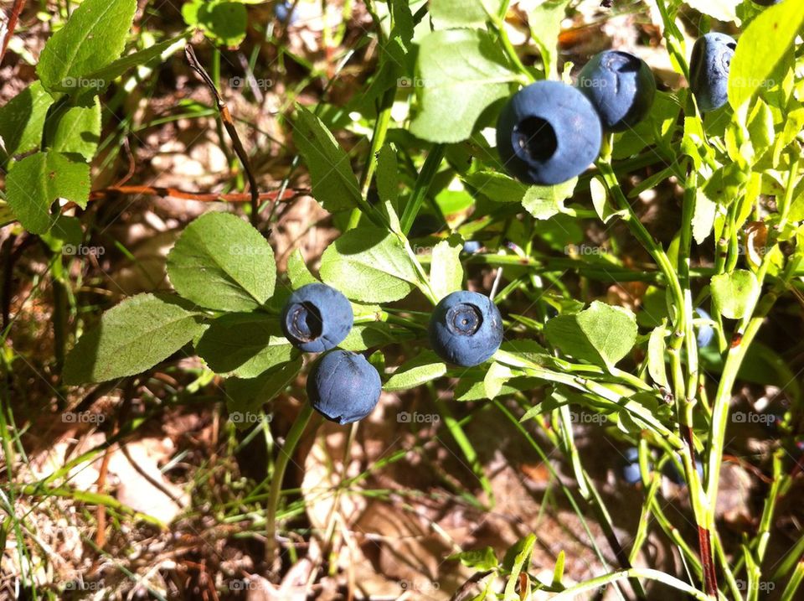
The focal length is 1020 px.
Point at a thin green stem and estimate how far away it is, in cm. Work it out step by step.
Location: (279, 479)
Edges: (269, 568), (306, 402)
Size in the image = √((306 − 269)² + (568 − 402)²) = 170 px
Real size ≈ 2.3 cm
Depth = focal length × real size / size in the image = 1020 × 2.3 / 170 = 13.8 cm
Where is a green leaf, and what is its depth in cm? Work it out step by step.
Location: (130, 339)
Edges: (64, 371), (193, 313)
Size in the image = √((193 − 64)² + (371 − 313)²) = 141 px
Real size ≈ 1.4 cm
Depth = focal length × real size / size in the image = 1020 × 1.4 / 141 = 10.1 cm
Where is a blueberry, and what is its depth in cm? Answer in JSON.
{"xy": [548, 133], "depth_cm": 8.0}
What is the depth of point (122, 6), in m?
0.109
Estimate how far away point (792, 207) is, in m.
0.104
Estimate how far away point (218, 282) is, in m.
0.100
